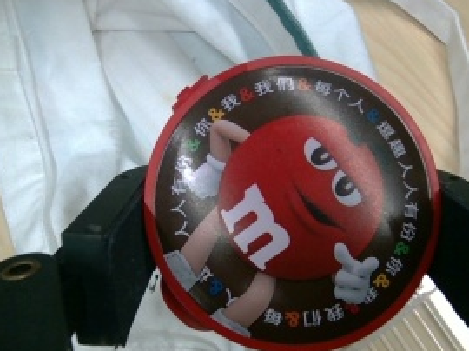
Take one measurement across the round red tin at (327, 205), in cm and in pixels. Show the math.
Physical size ≈ 6.0 cm
Endpoints: (146, 205), (438, 205)
Apparent size = 438 - 146 = 292 px
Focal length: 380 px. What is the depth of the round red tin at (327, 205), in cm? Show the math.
Distance = focal length * physical size / apparent size = 380 * 6.0 / 292 = 7.8 cm
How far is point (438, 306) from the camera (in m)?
0.277
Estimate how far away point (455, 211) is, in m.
0.076
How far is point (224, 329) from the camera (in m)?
0.074
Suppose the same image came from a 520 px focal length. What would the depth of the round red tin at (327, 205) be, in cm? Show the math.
Distance = focal length * physical size / apparent size = 520 * 6.0 / 292 = 10.7 cm
